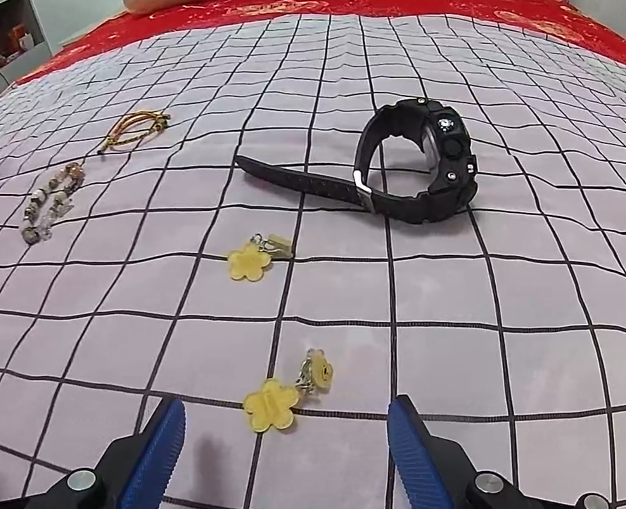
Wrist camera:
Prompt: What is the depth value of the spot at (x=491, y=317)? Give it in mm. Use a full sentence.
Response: The spot at (x=491, y=317) appears at a camera distance of 152 mm.

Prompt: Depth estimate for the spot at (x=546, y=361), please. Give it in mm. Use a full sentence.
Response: From the viewpoint of this photo, the spot at (x=546, y=361) is 136 mm away.

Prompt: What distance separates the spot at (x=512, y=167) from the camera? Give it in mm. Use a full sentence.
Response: The z-distance from the camera to the spot at (x=512, y=167) is 231 mm.

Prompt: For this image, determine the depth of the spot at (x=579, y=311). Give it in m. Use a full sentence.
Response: Along the camera's viewing axis, the spot at (x=579, y=311) is 0.150 m out.

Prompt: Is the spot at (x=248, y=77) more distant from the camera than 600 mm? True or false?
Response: false

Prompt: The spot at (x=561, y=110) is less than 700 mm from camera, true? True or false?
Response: true

